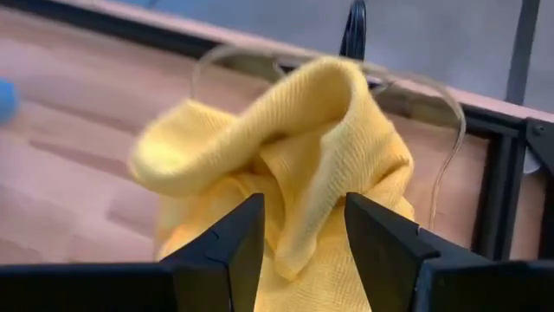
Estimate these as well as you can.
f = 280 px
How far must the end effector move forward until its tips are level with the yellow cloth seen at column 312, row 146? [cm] 3.9
